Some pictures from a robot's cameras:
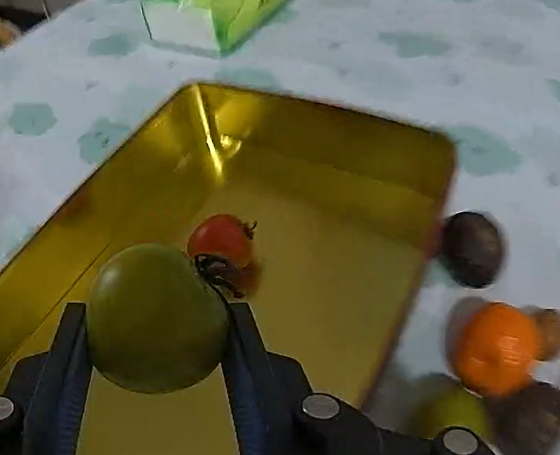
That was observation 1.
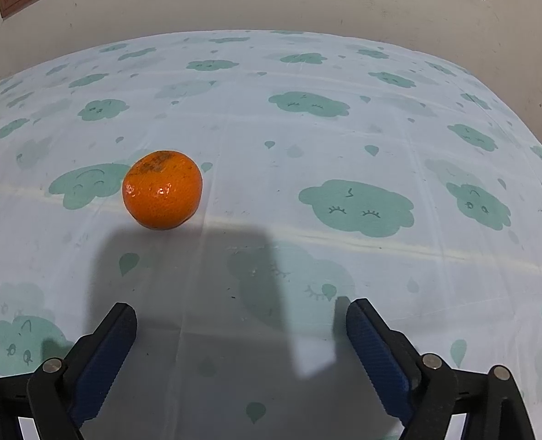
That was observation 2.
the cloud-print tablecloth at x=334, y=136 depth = 0.205 m
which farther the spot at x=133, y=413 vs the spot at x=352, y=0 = The spot at x=352, y=0
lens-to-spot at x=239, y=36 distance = 0.407 m
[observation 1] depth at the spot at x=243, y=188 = 0.293 m
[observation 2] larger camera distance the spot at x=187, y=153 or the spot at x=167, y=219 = The spot at x=187, y=153
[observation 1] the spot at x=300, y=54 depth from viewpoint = 0.387 m
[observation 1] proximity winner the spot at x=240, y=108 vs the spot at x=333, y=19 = The spot at x=240, y=108
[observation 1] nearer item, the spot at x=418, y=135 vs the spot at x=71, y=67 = The spot at x=418, y=135
